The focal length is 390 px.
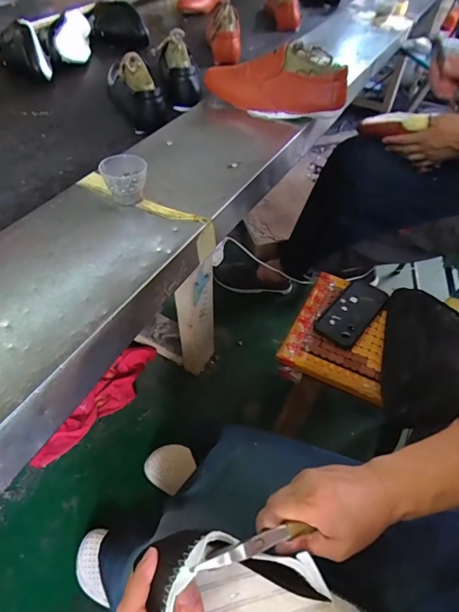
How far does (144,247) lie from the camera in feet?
1.64

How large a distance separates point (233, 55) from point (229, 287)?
71.5cm

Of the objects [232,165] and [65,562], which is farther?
[65,562]

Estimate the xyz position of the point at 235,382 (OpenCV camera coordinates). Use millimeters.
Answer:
(18, 228, 1167)

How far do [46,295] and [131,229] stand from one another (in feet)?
0.47

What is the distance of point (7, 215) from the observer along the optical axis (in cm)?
60.6

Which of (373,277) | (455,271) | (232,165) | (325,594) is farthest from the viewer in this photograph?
(373,277)

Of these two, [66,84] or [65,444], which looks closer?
[66,84]

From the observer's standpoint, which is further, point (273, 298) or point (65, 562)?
point (273, 298)

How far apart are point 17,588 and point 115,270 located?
0.82 meters

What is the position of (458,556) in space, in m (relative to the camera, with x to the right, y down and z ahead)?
(0.235, 0.256, 0.400)

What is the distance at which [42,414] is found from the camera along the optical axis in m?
0.37

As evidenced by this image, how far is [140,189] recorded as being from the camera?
552 millimetres

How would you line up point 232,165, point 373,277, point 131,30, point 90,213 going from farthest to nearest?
point 373,277
point 131,30
point 232,165
point 90,213

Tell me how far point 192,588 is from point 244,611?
55mm

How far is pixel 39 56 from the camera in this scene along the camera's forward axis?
0.87 m

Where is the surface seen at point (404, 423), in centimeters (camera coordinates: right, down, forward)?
(26.9, 18.0, 60.1)

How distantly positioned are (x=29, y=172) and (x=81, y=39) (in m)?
0.58

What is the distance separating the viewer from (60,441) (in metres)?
1.05

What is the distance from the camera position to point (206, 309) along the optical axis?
3.275 feet

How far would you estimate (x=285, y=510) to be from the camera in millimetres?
352

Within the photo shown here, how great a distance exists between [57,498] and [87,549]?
17.1 cm

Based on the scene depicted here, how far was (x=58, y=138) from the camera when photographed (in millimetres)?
753
